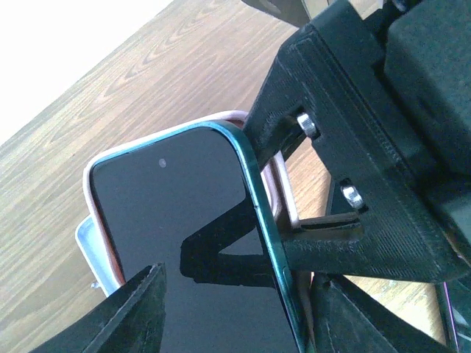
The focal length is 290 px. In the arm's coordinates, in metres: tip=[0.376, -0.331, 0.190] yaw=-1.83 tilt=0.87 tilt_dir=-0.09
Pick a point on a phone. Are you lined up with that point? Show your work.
Phone: pixel (177, 195)
Going straight down, the gripper lands at: (236, 283)
Gap right in the picture ~ -0.014 m
Gap up in the picture ~ 0.024 m
Picture right, in the arm's axes = (cos(yaw), sin(yaw)) = (cos(-1.83), sin(-1.83)) = (-0.256, -0.967)
Picture up, in the arm's axes = (-sin(yaw), cos(yaw)) = (0.967, -0.256)
Move = gap right * picture right + gap up * picture up = -0.014 * (-0.256, -0.967) + 0.024 * (0.967, -0.256) = (0.027, 0.007) m
Target = tip + move = (0.376, -0.331) + (0.027, 0.007) = (0.403, -0.324) m
Distance to move = sqrt(0.027**2 + 0.007**2) = 0.028 m
Lined up (within 0.02 m)? 0.028 >= 0.02, so no
